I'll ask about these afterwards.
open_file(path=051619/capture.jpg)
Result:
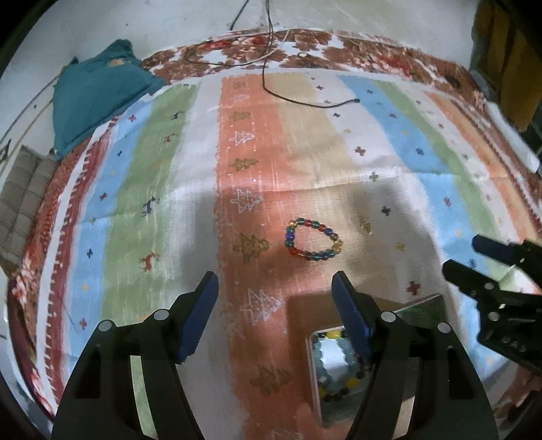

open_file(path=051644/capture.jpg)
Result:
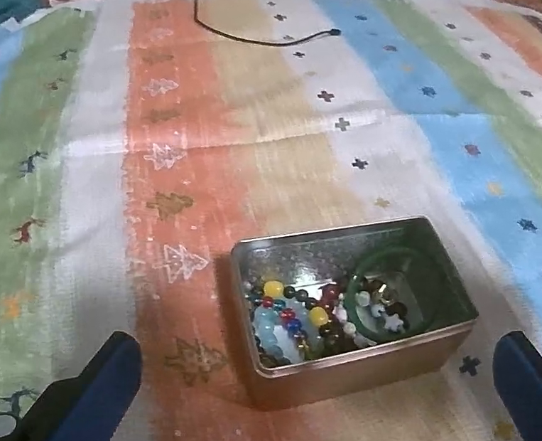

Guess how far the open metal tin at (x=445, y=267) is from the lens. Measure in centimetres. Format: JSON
{"result_cm": 27.7}
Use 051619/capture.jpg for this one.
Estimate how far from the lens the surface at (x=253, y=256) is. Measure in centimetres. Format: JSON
{"result_cm": 23.3}
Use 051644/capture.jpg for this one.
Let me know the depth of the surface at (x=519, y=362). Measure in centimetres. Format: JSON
{"result_cm": 8.9}
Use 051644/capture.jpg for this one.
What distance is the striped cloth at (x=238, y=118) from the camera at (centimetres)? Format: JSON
{"result_cm": 46.9}
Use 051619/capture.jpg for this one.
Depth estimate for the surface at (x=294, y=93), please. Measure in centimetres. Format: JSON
{"result_cm": 39.9}
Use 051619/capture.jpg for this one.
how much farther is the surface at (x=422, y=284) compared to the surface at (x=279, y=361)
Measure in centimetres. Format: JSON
{"result_cm": 3.4}
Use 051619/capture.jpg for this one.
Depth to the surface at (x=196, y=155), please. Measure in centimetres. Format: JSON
{"result_cm": 30.9}
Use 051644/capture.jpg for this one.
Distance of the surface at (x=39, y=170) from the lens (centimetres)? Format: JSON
{"result_cm": 39.4}
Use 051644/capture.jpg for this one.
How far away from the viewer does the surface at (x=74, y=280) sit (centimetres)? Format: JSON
{"result_cm": 31.8}
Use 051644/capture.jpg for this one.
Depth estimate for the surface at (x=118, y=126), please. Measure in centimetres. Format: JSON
{"result_cm": 44.3}
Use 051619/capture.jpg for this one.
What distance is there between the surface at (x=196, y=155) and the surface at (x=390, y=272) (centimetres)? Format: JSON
{"result_cm": 33.0}
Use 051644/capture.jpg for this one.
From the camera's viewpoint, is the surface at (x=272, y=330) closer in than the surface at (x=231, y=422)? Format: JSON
{"result": false}
